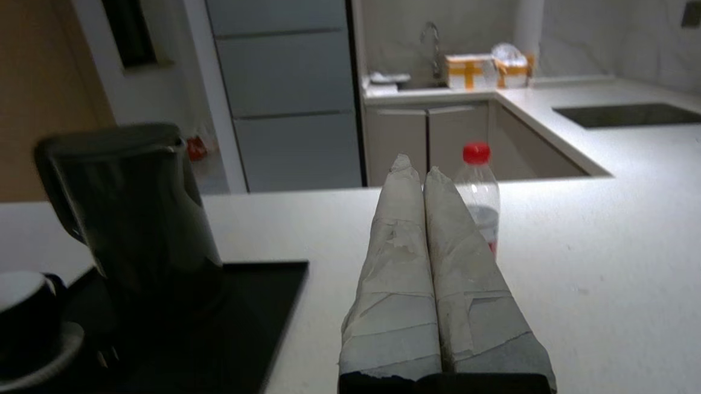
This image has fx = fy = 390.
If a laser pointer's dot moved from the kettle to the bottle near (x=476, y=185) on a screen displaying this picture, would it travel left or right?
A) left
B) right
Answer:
B
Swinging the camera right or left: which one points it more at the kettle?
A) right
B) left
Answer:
B
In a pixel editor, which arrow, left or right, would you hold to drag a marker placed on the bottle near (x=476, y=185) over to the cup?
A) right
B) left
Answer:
B
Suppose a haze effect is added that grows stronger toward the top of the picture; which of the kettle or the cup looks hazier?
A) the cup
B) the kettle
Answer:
B
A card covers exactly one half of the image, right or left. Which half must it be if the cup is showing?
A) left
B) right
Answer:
B
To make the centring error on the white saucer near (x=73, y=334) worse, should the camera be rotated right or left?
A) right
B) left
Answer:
A
